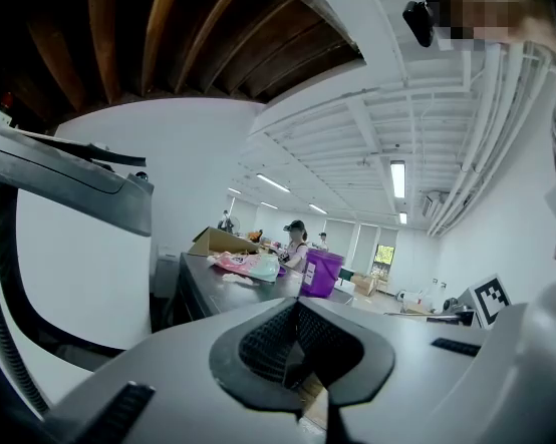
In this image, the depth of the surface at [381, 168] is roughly 1921 millimetres.
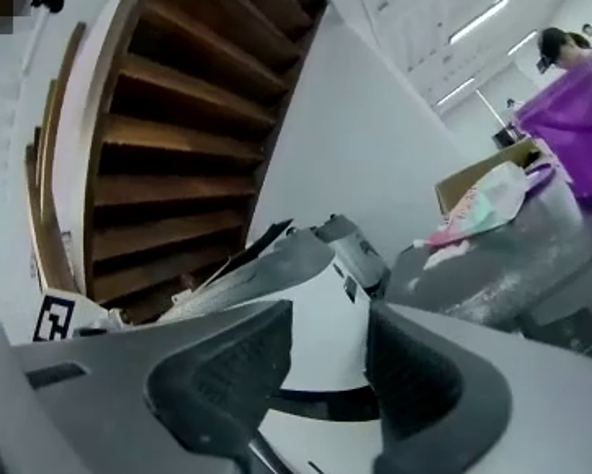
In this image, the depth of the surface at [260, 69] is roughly 1353 millimetres.
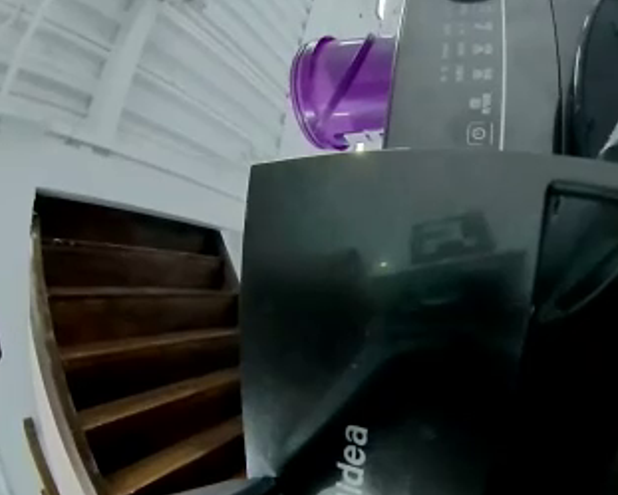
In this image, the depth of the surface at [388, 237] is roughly 70 millimetres.
